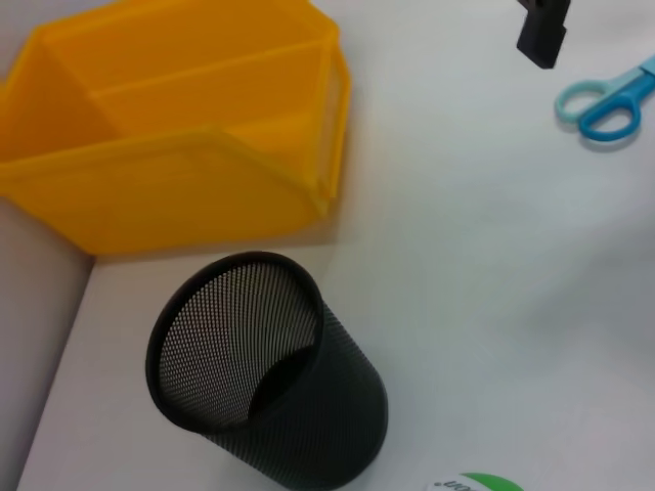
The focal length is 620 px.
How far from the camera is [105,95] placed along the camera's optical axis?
0.488m

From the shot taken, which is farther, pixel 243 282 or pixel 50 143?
pixel 50 143

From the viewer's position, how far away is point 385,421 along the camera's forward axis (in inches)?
12.59

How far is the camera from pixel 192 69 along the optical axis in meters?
0.457

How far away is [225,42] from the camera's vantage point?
1.426 ft

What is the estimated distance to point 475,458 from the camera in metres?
0.299

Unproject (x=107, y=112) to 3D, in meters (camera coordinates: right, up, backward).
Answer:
(-0.169, 0.109, -0.500)

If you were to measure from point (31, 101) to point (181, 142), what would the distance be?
171 mm

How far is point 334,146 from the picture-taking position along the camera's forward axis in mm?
399

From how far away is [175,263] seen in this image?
44.7 cm

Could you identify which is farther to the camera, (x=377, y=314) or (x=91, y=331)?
(x=91, y=331)

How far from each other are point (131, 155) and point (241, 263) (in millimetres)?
110

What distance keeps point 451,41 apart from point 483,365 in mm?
255

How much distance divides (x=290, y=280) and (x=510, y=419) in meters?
0.127

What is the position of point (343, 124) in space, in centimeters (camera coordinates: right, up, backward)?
(1.5, 8.3, -41.6)

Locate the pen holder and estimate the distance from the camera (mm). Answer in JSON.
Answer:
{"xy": [266, 378], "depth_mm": 353}

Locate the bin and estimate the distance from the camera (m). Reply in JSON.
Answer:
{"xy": [174, 184], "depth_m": 0.372}

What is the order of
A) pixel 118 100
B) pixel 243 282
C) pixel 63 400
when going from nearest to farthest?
pixel 243 282, pixel 63 400, pixel 118 100

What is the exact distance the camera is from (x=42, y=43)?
454 millimetres
